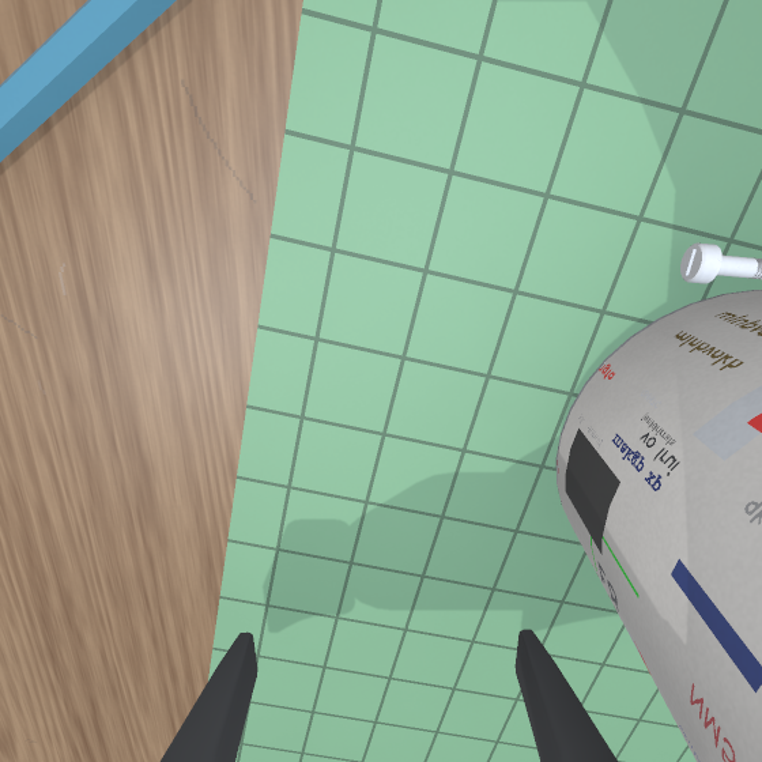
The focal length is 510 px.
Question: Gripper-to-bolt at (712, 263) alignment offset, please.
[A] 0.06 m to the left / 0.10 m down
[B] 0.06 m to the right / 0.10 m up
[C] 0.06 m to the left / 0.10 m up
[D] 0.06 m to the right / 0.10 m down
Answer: [B]

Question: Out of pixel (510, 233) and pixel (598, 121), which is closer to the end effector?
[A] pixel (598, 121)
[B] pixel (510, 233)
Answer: [B]

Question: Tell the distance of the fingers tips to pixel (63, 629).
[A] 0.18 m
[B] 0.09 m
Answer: [B]

